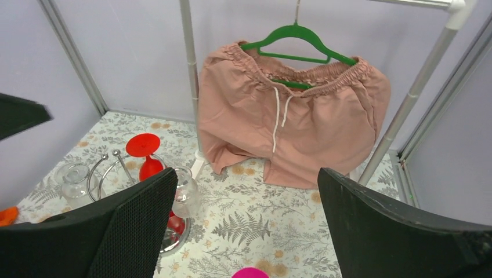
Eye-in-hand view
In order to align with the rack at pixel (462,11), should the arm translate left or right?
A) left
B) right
B)

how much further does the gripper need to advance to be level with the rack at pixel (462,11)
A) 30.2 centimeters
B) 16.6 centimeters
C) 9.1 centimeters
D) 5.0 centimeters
A)

